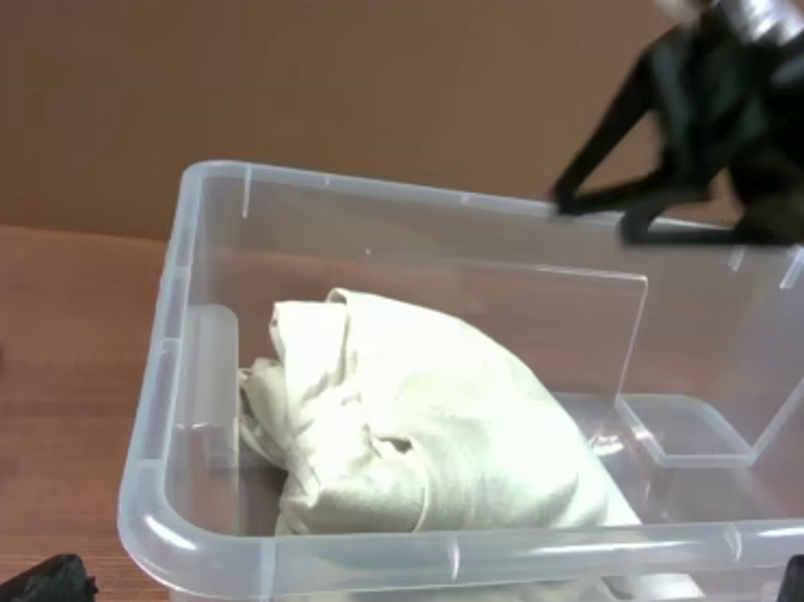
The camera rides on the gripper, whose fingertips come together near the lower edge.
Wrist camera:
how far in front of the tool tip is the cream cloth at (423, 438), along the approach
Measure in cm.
around 15.6 cm
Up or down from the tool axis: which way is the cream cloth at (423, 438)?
down
